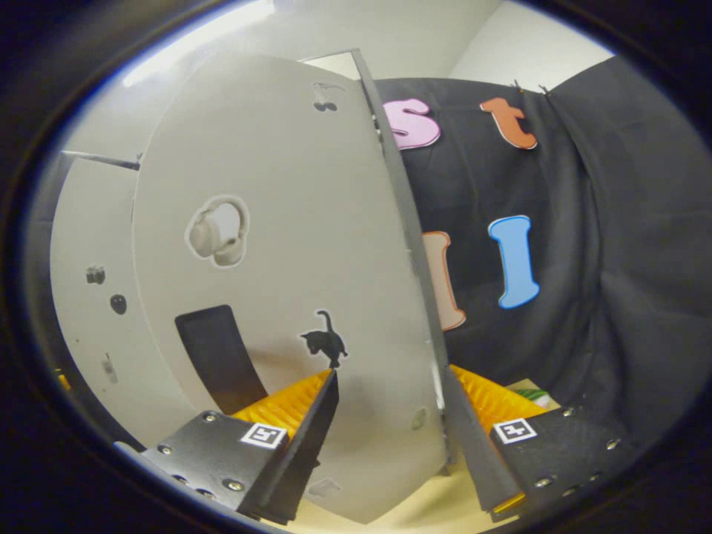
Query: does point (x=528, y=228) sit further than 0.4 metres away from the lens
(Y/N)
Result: Y
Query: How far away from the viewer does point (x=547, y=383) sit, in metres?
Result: 0.577 metres
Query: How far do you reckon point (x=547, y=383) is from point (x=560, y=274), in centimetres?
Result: 49.5 centimetres
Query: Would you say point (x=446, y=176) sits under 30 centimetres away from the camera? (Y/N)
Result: N
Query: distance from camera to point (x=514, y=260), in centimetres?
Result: 59.7 centimetres
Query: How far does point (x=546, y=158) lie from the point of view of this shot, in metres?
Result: 0.561 metres
